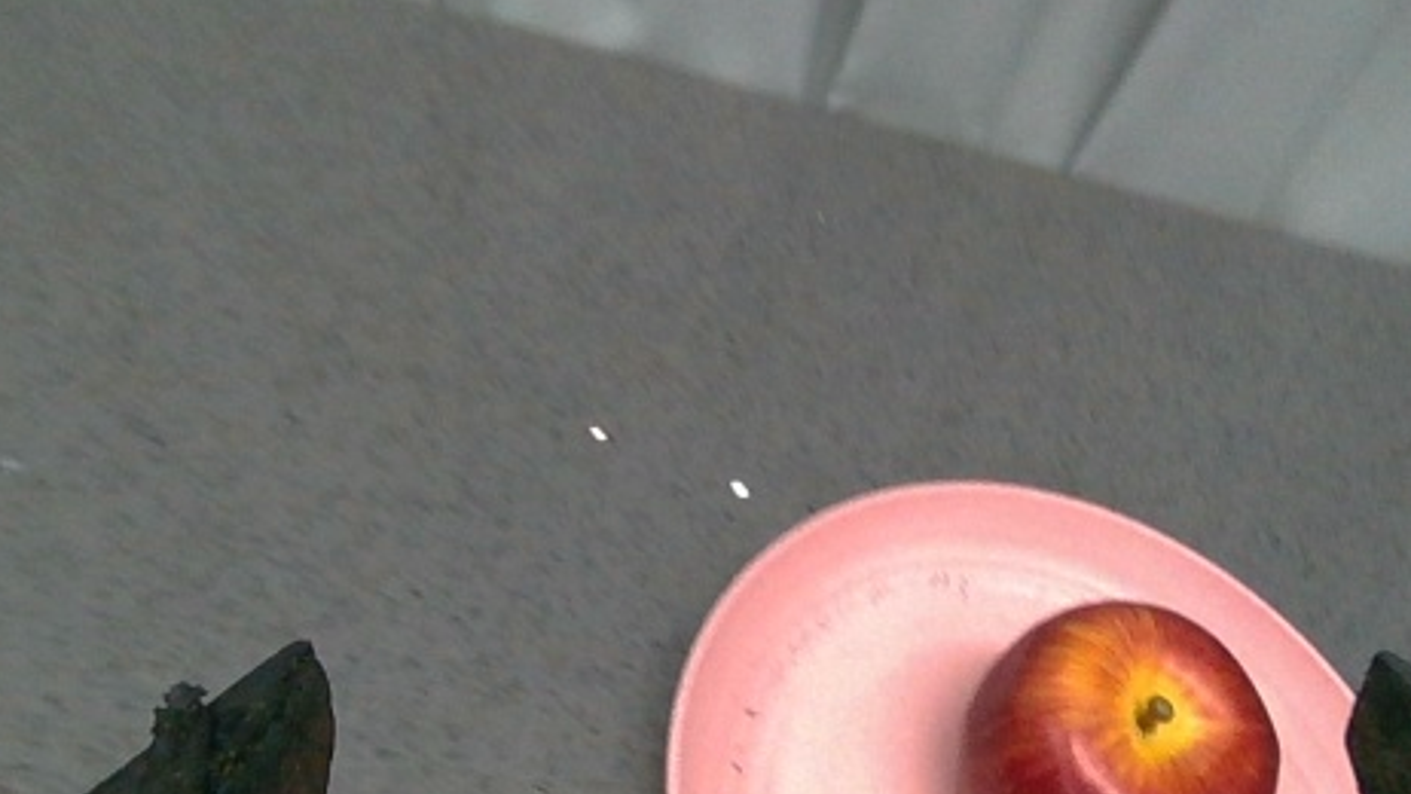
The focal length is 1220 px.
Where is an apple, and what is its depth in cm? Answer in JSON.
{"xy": [1122, 749], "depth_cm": 29.7}
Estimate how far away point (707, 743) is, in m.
0.341
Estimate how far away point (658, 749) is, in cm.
35.4
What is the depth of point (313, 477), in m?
0.396
